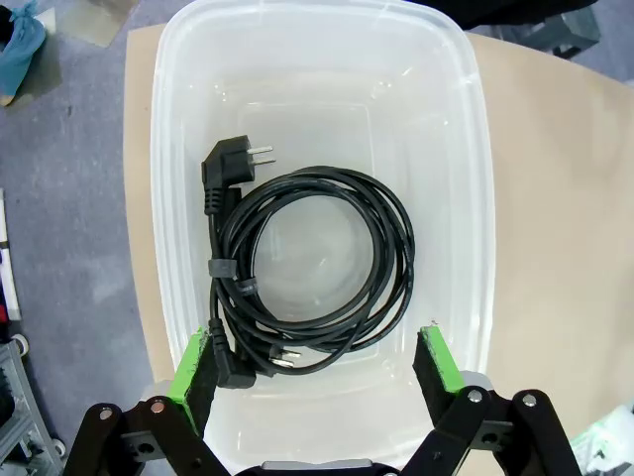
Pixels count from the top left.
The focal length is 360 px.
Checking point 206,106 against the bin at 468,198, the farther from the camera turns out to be point 206,106.
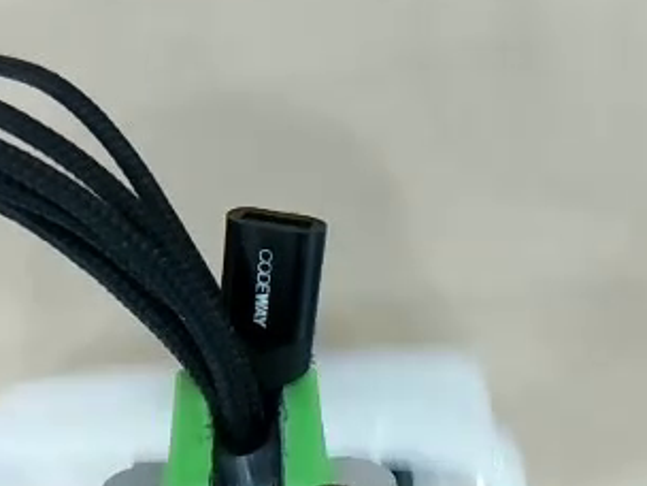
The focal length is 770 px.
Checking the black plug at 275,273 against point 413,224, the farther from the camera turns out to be point 413,224.
